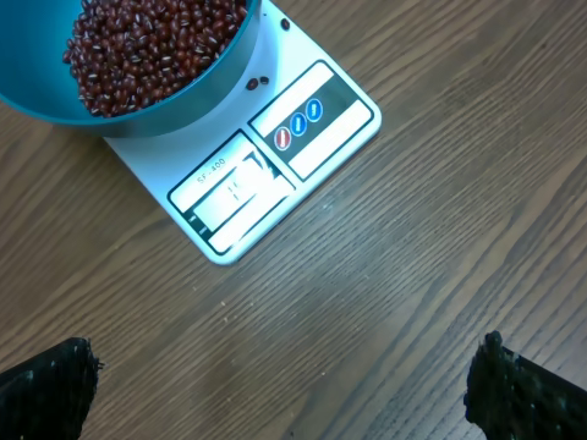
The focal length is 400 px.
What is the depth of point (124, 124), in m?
0.192
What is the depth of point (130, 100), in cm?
24.5
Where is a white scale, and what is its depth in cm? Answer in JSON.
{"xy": [231, 170], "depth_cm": 26.5}
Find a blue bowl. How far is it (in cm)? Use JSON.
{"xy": [14, 34], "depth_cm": 23.3}
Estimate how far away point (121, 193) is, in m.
0.290
